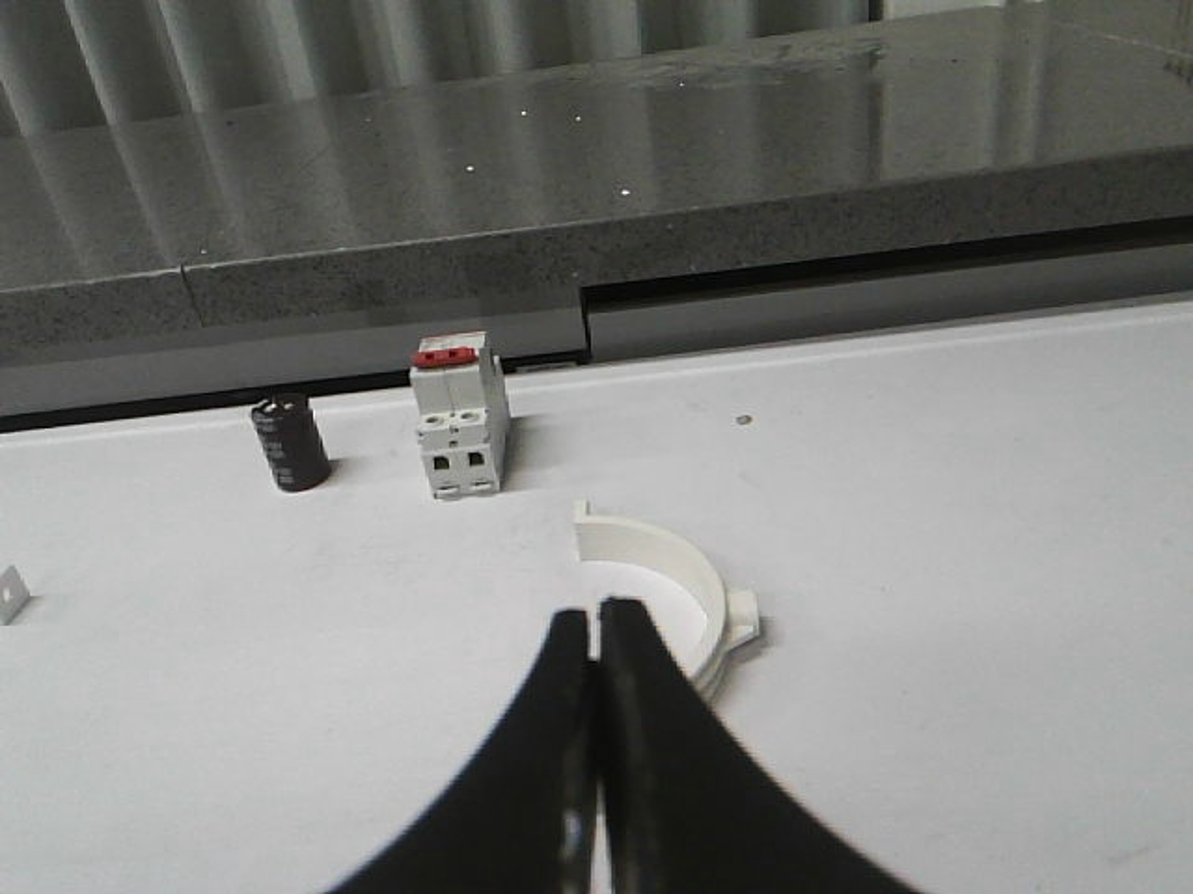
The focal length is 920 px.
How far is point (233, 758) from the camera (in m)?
0.338
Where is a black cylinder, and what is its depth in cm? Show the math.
Pixel: (284, 419)
Edge pixels: (274, 395), (307, 488)
Apparent size = sqrt((307 - 274)^2 + (488 - 395)^2) = 99 px
Physical size: about 5.2 cm
Distance from the camera = focal length * physical size / apparent size = 920 * 5.2 / 99 = 48.3 cm
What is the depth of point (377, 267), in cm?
54.1
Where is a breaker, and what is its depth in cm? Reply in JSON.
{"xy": [457, 380], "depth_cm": 45.3}
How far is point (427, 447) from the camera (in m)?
0.455
